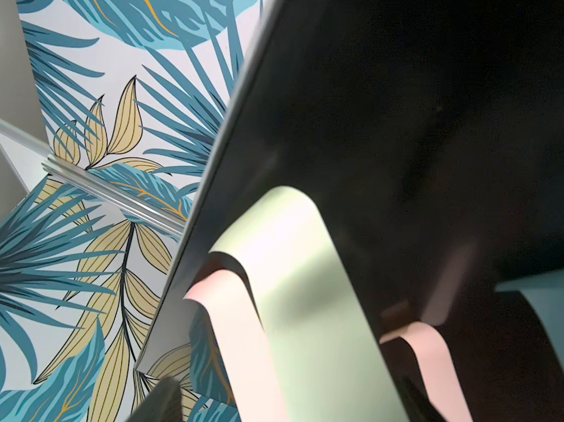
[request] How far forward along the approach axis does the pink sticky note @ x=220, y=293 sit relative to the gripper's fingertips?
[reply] The pink sticky note @ x=220, y=293 is 0.062 metres ahead.
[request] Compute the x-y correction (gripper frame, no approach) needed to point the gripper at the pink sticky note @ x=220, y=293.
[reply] Move 0.030 metres to the left and 0.021 metres down.
